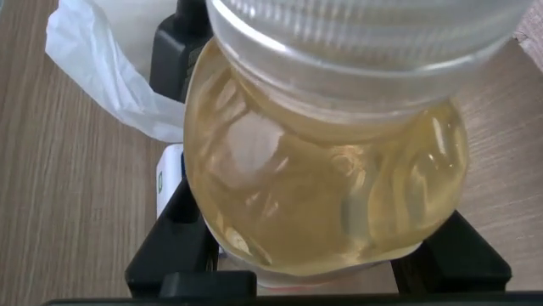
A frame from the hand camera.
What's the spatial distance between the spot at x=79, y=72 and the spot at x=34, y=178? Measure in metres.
0.099 metres
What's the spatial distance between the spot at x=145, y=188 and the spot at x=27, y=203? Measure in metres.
0.088 metres
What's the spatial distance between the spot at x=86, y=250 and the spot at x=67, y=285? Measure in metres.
0.026 metres
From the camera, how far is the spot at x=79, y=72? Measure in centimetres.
24.9 centimetres
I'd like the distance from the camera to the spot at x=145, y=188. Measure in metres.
0.266 metres
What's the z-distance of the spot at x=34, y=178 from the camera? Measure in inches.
9.0 inches
